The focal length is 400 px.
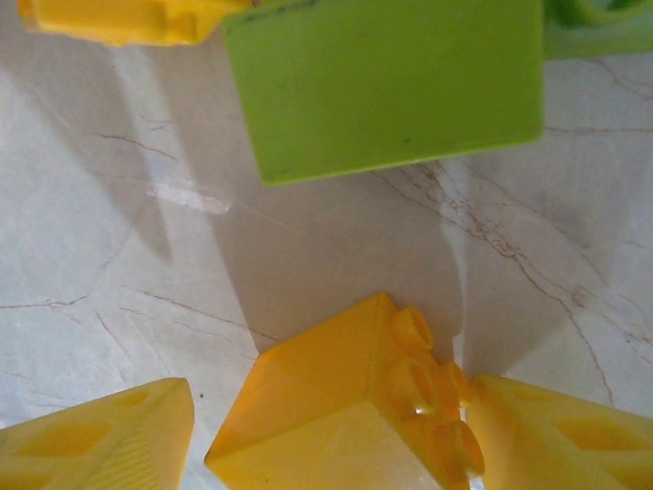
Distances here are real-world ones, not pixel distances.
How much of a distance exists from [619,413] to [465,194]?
4.7cm

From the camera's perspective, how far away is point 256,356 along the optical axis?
104 mm

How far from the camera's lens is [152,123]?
82 millimetres

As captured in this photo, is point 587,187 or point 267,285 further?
point 267,285

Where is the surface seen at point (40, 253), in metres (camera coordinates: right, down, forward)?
(-0.074, 0.002, 0.104)

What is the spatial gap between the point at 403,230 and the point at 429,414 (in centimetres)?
3.5

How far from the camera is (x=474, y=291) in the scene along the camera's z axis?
83mm

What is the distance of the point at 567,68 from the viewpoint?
64 mm

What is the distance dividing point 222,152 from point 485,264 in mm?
58

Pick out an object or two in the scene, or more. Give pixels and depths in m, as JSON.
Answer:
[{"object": "large green lego", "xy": [388, 82], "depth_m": 0.041}, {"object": "tilted yellow lego", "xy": [337, 408], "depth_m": 0.061}]

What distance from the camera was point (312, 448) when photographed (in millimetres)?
64

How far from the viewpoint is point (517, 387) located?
0.081m

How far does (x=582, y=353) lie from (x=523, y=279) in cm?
2.2

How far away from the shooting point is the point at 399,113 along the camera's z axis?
4.2cm

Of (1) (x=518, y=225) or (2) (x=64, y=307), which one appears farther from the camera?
(2) (x=64, y=307)

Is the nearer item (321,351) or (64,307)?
(321,351)

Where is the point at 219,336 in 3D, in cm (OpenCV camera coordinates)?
(-2.6, 2.3, 10.3)

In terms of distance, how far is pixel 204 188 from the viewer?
0.283 feet
